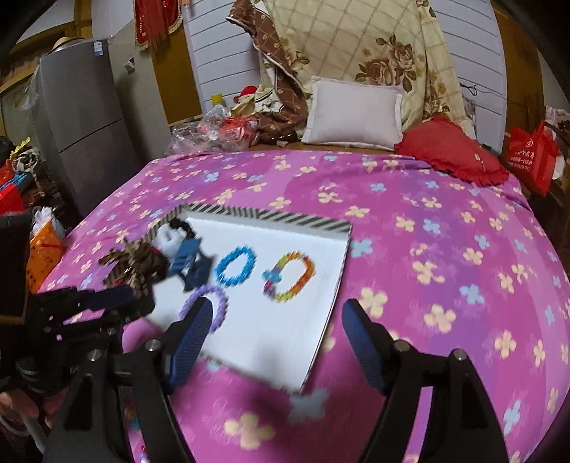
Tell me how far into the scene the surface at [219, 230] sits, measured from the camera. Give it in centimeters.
That's 37.7 cm.
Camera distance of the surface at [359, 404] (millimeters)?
Maybe 148 mm.
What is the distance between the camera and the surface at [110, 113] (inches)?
Approximately 37.1 in.
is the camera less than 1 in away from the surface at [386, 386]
No
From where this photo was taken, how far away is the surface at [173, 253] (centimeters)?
The camera is 29.6 cm from the surface at [173, 253].
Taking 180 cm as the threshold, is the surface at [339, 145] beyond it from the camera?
No
